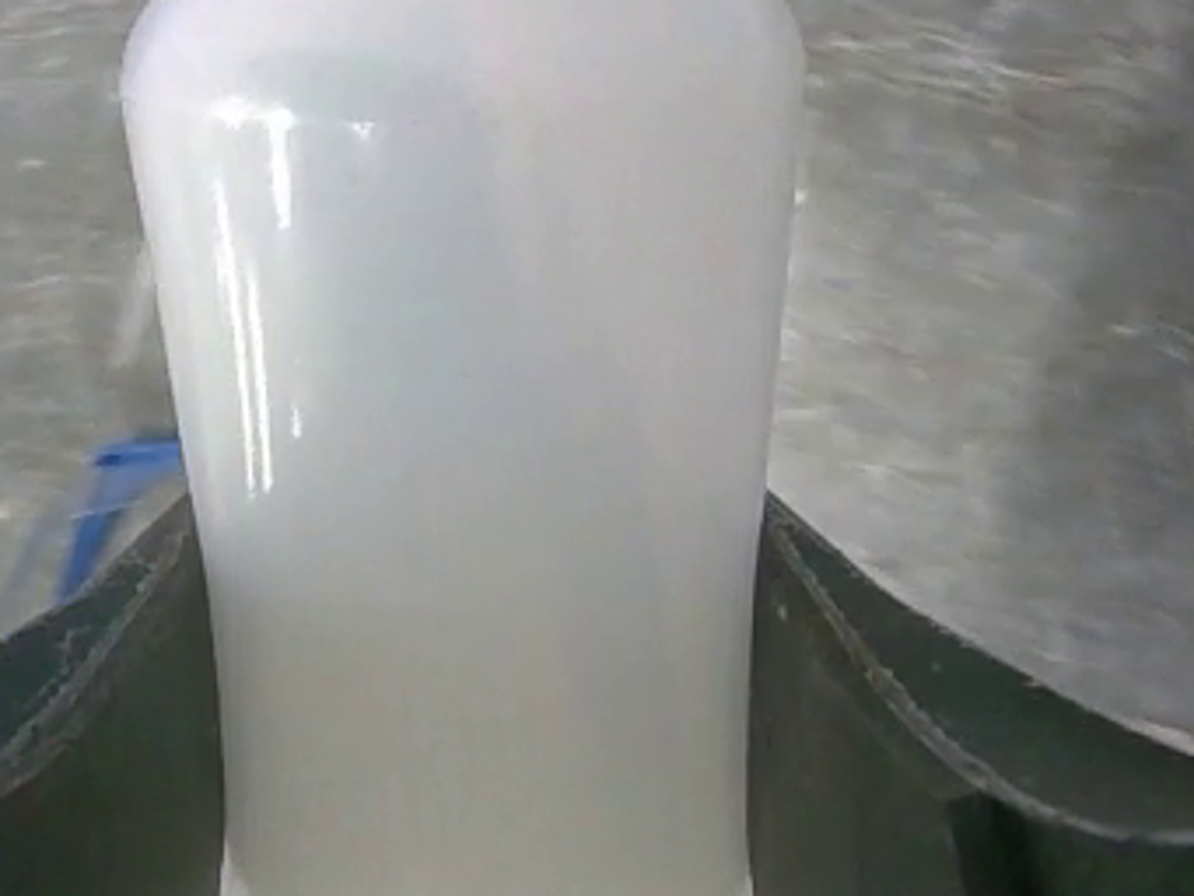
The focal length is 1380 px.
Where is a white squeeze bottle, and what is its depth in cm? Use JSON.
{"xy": [463, 327], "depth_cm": 9.9}
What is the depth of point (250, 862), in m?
0.080
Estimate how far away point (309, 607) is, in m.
0.110
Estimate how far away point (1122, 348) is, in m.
0.230
